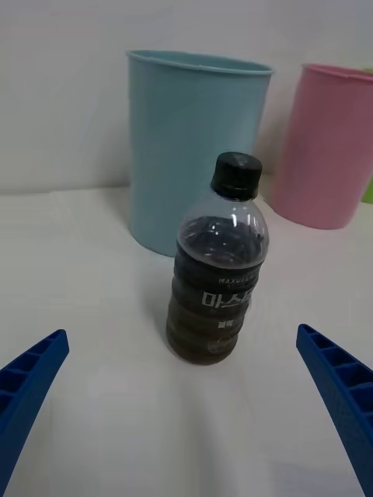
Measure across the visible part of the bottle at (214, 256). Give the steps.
Real span ≈ 6.3 cm
Opposite edges: (177, 244), (258, 271)
Apparent span = √((258 − 177)² + (271 − 244)²) = 85 px
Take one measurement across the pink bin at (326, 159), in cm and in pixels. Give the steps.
Real span ≈ 26.2 cm
Opposite edges: (311, 226), (350, 69)
Apparent span = √((350 − 311)² + (226 − 69)²) = 162 px
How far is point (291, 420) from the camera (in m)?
0.233
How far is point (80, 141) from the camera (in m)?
0.488
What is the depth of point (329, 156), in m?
0.439
